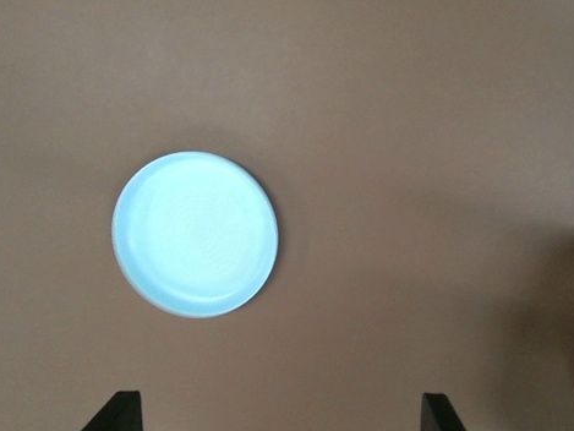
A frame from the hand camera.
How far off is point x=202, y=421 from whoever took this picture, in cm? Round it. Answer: 59 centimetres
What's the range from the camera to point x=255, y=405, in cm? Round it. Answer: 57 centimetres
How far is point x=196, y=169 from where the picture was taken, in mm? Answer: 532 millimetres
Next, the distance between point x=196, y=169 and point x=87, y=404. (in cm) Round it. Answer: 34 centimetres
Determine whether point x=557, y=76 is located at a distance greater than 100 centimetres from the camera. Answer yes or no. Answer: No
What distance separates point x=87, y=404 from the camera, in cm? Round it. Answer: 60 centimetres
